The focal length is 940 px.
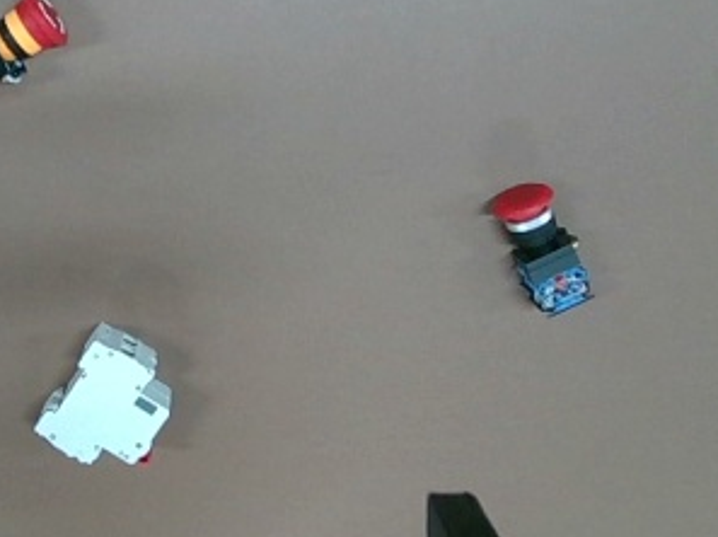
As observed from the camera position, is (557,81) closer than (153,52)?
No

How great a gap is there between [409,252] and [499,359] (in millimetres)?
96

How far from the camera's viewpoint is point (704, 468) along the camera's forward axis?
69.3 cm

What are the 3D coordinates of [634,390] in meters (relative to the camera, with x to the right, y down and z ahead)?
(0.180, 0.079, 0.669)

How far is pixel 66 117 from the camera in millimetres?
559

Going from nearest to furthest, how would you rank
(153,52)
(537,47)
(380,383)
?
(153,52), (537,47), (380,383)

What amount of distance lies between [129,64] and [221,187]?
0.097 meters

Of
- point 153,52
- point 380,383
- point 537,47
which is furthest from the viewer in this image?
point 380,383

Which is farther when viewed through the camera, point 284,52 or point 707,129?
point 707,129

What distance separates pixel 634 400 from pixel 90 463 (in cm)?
36.8

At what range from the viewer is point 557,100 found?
0.604 m

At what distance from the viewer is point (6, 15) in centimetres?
53.5

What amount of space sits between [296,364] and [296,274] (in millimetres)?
61

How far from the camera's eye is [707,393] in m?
0.677

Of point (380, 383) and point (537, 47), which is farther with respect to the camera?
point (380, 383)

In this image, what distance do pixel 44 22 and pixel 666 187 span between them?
15.85 inches

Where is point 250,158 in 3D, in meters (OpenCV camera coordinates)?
(-0.069, -0.069, 0.584)

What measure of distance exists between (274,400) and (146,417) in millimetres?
90

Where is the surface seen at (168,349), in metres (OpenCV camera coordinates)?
(-0.126, 0.053, 0.613)

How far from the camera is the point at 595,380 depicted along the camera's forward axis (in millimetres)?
663

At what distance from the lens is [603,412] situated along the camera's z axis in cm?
67.1

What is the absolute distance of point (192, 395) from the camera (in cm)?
62.5

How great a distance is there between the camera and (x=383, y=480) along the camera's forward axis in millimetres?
662
